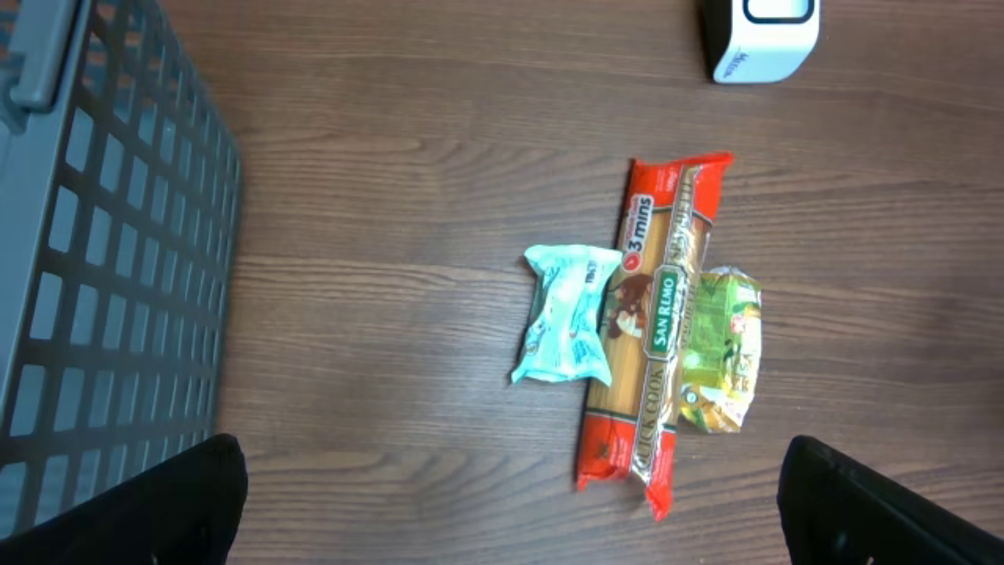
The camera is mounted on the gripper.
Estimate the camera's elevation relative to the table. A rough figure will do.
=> Approx. 45 cm
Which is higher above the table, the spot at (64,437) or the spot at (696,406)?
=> The spot at (64,437)
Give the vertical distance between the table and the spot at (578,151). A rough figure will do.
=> Approx. 0 cm
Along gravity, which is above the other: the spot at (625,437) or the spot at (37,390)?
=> The spot at (37,390)
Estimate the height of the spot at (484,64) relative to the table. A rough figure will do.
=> Approx. 0 cm
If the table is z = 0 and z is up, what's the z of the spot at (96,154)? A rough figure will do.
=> Approx. 22 cm
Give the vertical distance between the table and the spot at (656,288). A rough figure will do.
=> Approx. 5 cm
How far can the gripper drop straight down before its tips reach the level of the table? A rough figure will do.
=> Approx. 35 cm
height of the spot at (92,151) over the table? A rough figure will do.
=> Approx. 22 cm
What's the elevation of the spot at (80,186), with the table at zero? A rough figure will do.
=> Approx. 23 cm
